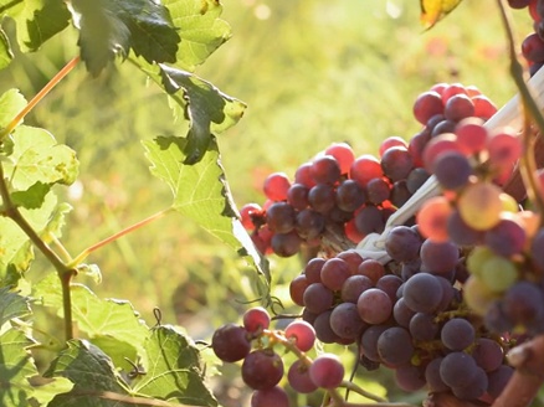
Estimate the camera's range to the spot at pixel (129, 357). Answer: approx. 0.699 m
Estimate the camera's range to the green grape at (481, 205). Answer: approx. 0.485 m
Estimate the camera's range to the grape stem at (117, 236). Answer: approx. 0.654 m
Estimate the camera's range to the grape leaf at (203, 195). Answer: approx. 0.672 m
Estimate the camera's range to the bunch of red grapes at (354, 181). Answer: approx. 0.712 m
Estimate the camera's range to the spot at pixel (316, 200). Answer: approx. 0.712 m
